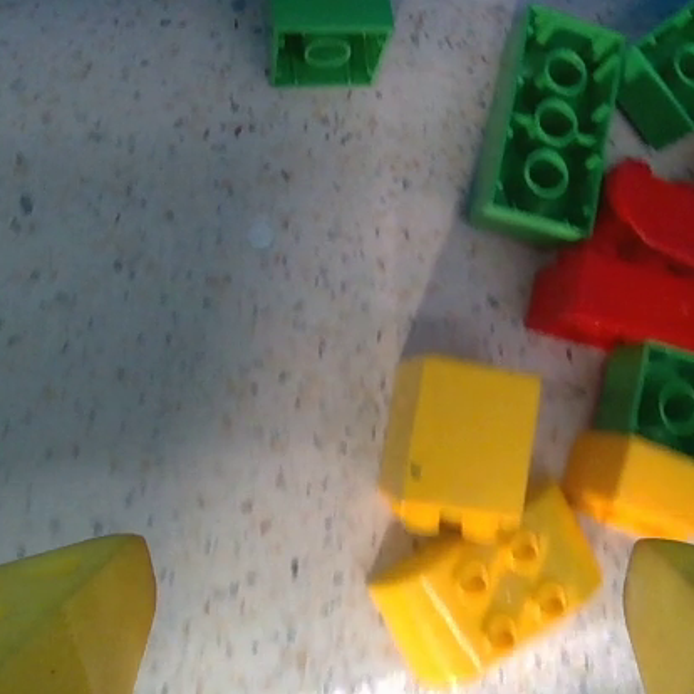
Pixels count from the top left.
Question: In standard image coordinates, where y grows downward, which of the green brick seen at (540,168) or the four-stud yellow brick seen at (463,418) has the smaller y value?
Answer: the green brick

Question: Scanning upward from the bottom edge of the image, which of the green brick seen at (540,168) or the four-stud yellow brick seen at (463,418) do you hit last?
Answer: the green brick

